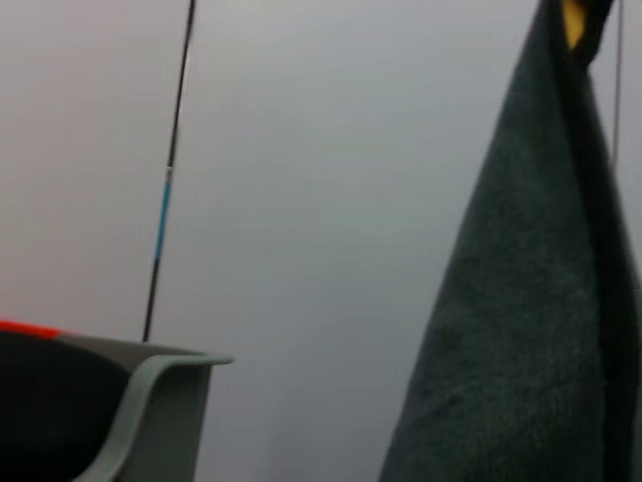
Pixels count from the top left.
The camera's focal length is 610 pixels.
Measured from the camera, the closer of the point at (359, 112) and the point at (105, 324) is the point at (105, 324).
The z-distance from the camera to the point at (154, 262) is 44 cm.
Going straight from the point at (105, 324) to the point at (420, 79) covers 31 cm.
The camera's distance to the point at (420, 79) comes out to 51 cm.
The estimated depth of the point at (233, 206) from the camera is 45 cm.
